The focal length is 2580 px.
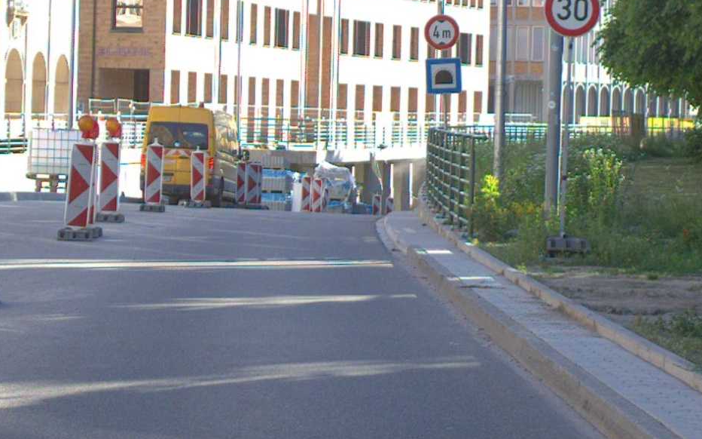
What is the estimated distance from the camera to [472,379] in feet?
52.0

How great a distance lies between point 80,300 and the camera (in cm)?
2127

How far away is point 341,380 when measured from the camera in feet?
50.9

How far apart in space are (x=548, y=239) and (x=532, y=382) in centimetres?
1119

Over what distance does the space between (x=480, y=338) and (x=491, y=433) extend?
5.90 meters

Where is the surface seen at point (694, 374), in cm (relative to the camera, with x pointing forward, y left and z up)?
(1451, -192, -86)

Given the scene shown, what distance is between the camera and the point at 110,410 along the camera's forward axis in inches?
540

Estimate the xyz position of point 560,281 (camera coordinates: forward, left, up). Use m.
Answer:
(22.72, -1.83, -0.54)

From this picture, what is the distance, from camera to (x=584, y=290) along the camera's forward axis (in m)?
21.5

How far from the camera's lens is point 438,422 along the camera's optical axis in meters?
13.4

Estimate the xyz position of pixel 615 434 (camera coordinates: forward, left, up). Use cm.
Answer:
(1298, -132, -107)

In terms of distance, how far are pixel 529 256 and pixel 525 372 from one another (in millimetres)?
10309

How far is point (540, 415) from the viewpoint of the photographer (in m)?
13.8

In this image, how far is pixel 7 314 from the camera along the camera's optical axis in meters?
20.2

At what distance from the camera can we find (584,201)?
105 feet

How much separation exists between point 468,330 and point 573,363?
13.8ft
